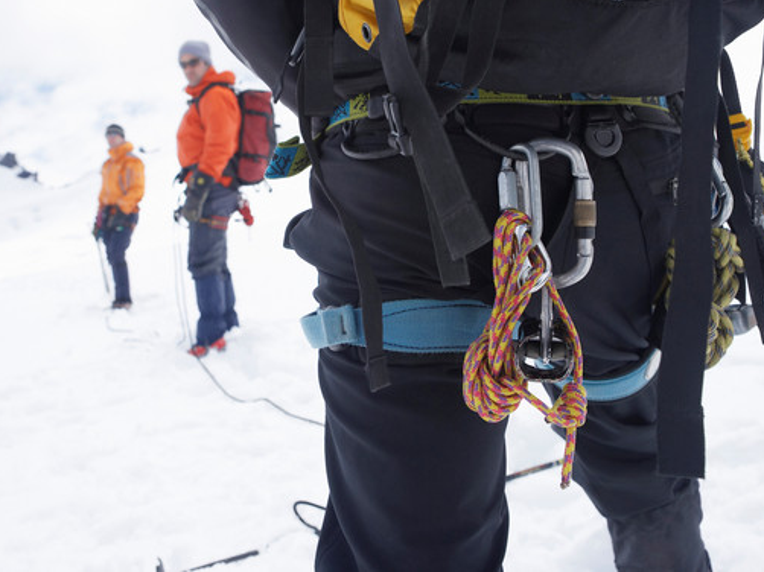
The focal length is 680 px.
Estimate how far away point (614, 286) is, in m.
0.598
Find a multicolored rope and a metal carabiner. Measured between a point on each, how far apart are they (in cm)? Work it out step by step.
Multicolored rope: pixel (496, 341), depth ~ 52.2 cm
Metal carabiner: pixel (533, 200), depth ~ 54.0 cm
Gap in the image plane ~ 11.4 cm
Depth gap = 54.0 - 52.2 = 1.8 cm
Straight-line distance = sqrt(gap in the image plane**2 + depth gap**2) = sqrt(11.4**2 + 1.8**2) = 11.5 cm
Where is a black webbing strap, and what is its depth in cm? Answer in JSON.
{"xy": [321, 87], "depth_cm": 60.2}
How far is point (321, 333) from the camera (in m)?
0.630
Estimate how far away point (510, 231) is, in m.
0.527
